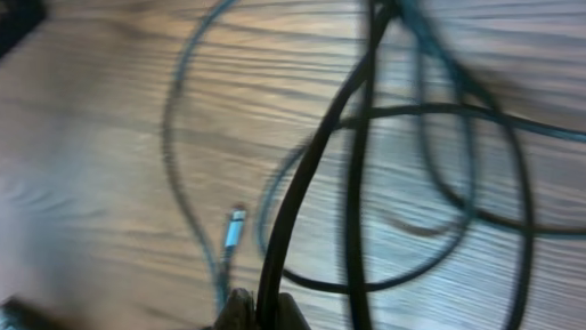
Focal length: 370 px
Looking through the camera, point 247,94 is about 0.222 metres away.
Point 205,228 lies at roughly 0.281 metres from the camera.
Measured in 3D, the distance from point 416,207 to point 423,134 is 0.041 metres.
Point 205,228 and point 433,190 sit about 0.168 metres from each other.
